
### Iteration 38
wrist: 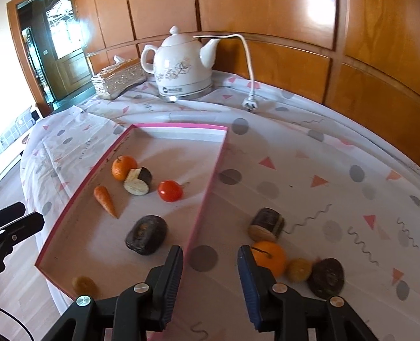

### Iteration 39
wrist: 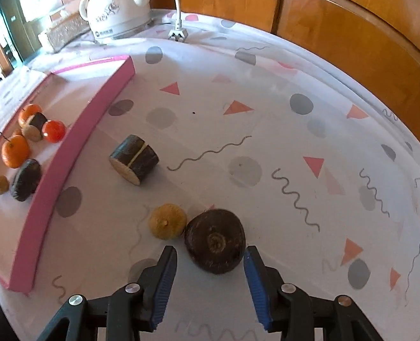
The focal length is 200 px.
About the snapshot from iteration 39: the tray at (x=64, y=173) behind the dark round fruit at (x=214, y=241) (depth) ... 30 mm.
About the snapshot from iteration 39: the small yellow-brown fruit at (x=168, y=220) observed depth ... 127 mm.
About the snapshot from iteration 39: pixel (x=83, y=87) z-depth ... 236 mm.
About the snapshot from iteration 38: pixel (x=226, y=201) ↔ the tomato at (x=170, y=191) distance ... 71 mm.
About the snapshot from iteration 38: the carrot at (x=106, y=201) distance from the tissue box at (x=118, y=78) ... 518 mm.
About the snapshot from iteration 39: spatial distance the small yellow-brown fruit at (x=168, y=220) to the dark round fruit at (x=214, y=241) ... 34 mm.
